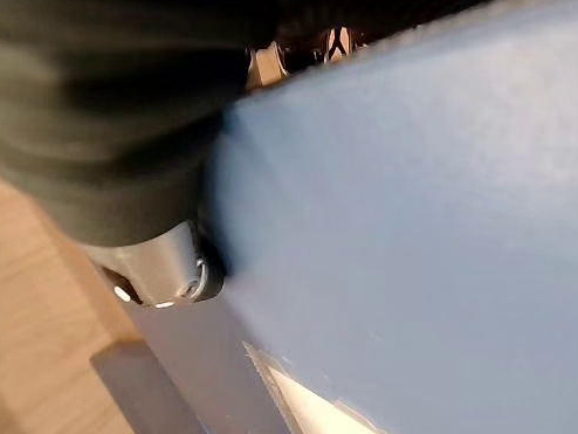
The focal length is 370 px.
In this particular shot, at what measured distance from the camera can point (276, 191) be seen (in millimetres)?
71

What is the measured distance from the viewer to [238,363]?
135mm

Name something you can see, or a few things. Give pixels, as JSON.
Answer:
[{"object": "blue cover", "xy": [484, 218]}]

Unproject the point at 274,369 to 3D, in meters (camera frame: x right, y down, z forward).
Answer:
(-0.005, 0.049, 0.115)

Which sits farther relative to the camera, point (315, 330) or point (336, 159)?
point (315, 330)

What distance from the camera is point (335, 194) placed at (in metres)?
0.061

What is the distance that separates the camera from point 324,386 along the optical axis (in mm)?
97

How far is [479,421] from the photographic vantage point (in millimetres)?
64

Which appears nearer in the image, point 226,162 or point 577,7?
point 577,7

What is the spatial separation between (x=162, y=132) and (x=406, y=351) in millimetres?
60

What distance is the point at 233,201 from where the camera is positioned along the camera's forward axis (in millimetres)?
82

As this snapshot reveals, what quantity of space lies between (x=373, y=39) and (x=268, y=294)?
0.061 metres

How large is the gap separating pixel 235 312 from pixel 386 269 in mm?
64

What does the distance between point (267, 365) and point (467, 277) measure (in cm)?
8.4

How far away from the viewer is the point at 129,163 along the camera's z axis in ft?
0.223

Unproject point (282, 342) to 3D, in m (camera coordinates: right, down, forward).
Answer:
(-0.002, 0.035, 0.100)

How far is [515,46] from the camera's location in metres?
0.037

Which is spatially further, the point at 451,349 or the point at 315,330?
the point at 315,330
